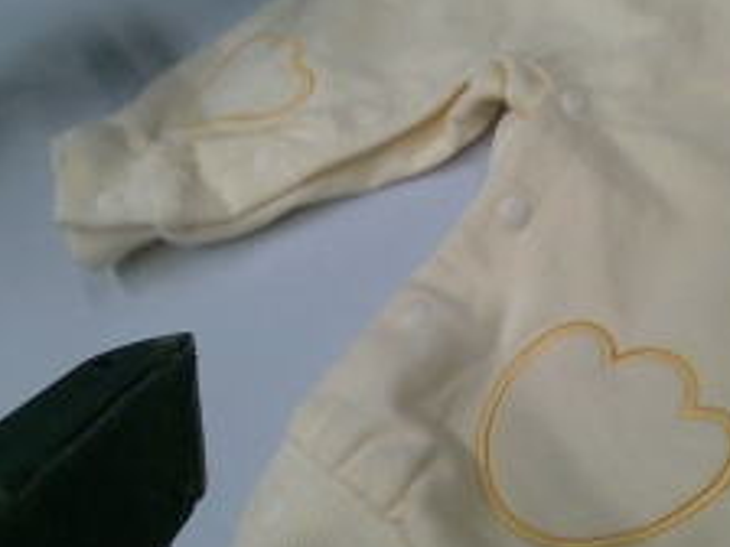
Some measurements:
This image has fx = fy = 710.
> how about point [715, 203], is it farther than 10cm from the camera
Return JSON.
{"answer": true}
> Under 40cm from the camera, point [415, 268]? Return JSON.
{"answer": true}
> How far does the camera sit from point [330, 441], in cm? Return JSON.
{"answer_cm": 18.3}
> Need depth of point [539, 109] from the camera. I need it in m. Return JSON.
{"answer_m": 0.228}
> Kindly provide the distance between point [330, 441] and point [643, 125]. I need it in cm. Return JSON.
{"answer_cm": 13.8}
